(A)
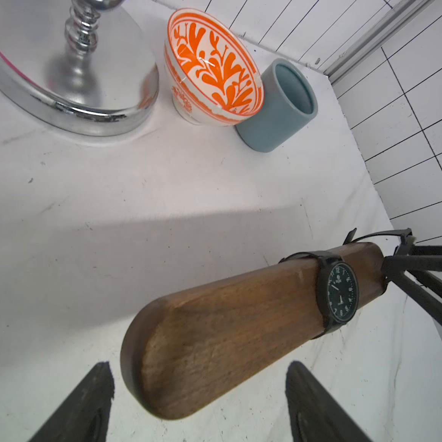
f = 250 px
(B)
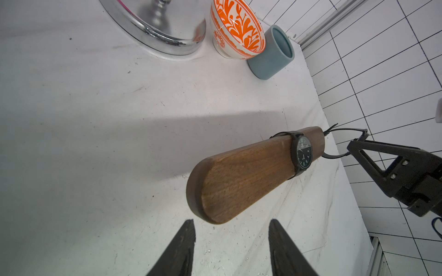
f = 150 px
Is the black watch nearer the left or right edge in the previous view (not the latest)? right
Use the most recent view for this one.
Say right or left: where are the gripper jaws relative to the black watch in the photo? left
